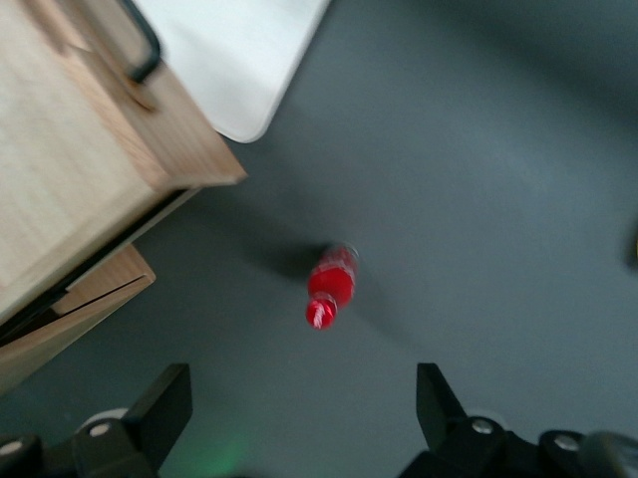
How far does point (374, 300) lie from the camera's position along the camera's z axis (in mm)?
554

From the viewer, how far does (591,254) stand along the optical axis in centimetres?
49.8

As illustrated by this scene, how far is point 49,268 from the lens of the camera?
25.6cm

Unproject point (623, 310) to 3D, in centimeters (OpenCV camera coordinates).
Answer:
(40.1, 9.5, 50.8)

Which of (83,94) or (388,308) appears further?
(388,308)

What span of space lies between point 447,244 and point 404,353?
174 millimetres

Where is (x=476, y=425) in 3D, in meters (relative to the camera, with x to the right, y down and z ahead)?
(0.038, 0.046, 0.095)

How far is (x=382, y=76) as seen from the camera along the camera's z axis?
0.48 meters

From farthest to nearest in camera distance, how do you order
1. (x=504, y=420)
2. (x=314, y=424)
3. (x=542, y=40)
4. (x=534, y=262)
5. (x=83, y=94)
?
(x=314, y=424)
(x=504, y=420)
(x=534, y=262)
(x=542, y=40)
(x=83, y=94)

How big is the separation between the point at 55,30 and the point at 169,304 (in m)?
0.45

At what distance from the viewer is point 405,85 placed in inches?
19.06

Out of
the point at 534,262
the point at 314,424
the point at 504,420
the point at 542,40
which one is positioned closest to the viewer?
the point at 542,40

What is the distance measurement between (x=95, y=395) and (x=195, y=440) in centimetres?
19.5

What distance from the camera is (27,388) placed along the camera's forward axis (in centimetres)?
68.7

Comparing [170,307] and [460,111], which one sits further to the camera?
[170,307]

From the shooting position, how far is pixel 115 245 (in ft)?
0.99

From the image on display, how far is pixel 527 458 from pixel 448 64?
47.9cm

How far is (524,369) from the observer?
21.48 inches

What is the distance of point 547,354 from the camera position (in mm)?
536

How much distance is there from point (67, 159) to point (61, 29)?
2.95 inches

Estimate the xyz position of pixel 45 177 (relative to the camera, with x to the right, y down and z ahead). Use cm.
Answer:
(-17.7, -3.9, 24.2)

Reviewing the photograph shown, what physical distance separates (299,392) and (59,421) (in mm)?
461

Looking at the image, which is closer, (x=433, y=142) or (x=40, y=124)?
(x=40, y=124)
